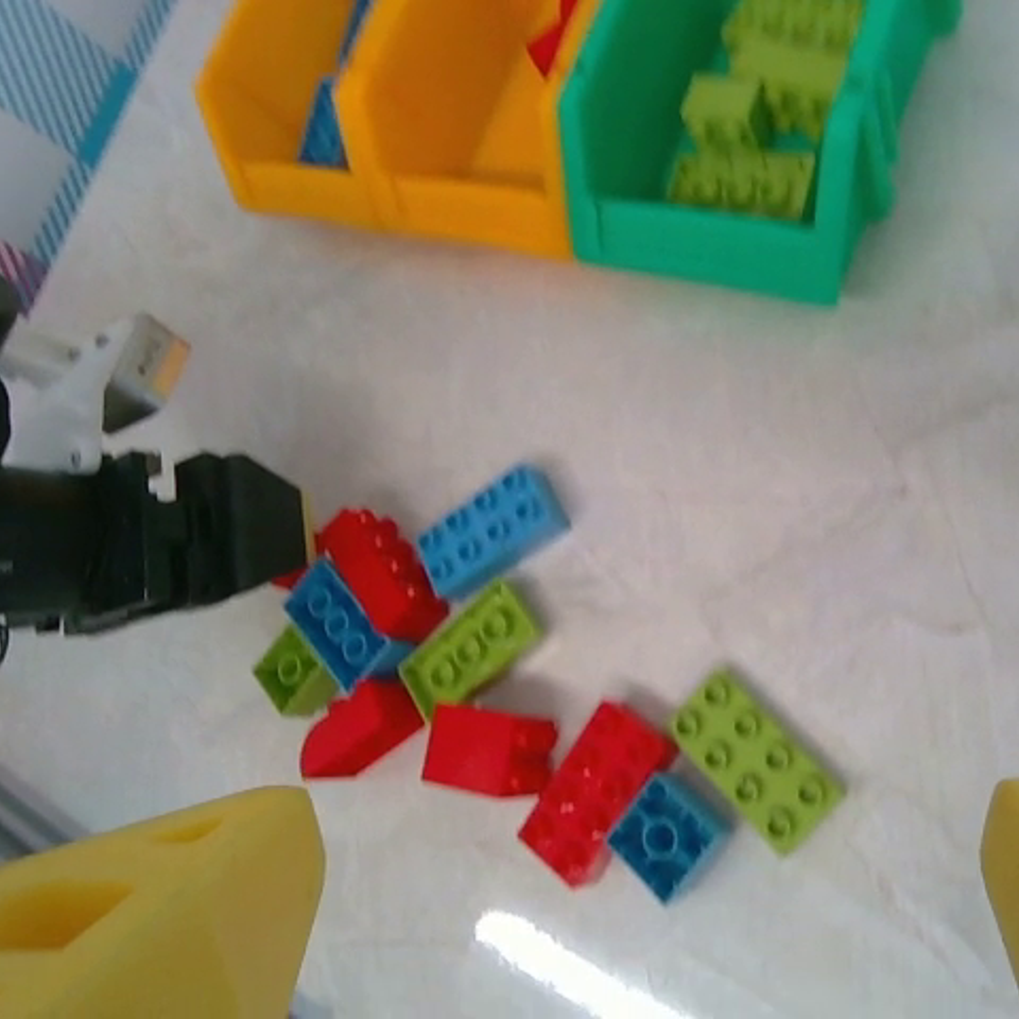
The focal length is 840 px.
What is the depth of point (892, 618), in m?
0.303
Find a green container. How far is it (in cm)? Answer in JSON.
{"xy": [625, 136], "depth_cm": 35.4}
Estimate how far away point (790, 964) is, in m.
0.287
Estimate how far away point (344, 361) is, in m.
0.453
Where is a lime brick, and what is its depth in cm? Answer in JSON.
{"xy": [298, 684], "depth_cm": 38.2}
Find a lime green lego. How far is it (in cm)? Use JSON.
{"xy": [784, 795], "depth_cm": 29.3}
